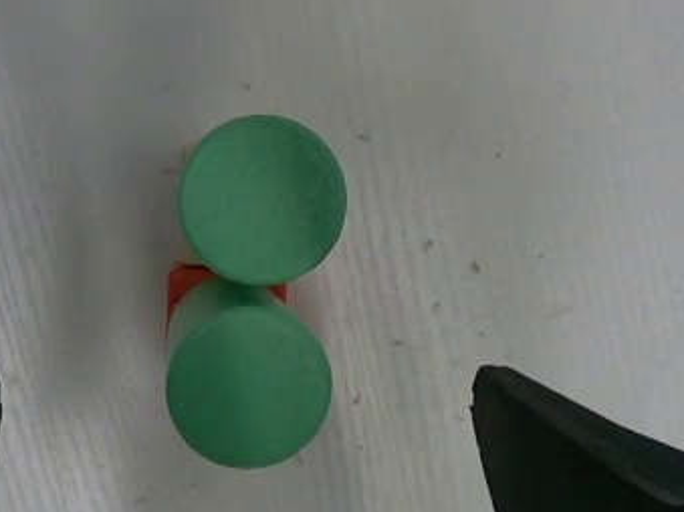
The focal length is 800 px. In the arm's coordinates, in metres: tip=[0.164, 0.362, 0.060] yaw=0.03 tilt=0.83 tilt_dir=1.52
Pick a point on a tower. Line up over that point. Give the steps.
Tower: at (255, 279)
Where the gripper would land: (242, 366)
Error right in the picture ≈ 0.001 m
Error up in the picture ≈ 0.018 m
Picture right, in the arm's axes = (cos(yaw), sin(yaw)) = (cos(0.03), sin(0.03)) = (1.000, 0.030)
Picture up, in the arm's axes = (-sin(yaw), cos(yaw)) = (-0.030, 1.000)
Move = error right * picture right + error up * picture up = 0.001 * (1.000, 0.030) + 0.018 * (-0.030, 1.000) = (0.000, 0.018) m
Target = tip + move = (0.164, 0.362) + (0.000, 0.018) = (0.164, 0.380) m
Distance to move = sqrt(0.000^2 + 0.018^2) = 0.018 m
Lined up before moving (within 0.02 m)? 0.018 < 0.02, so yes
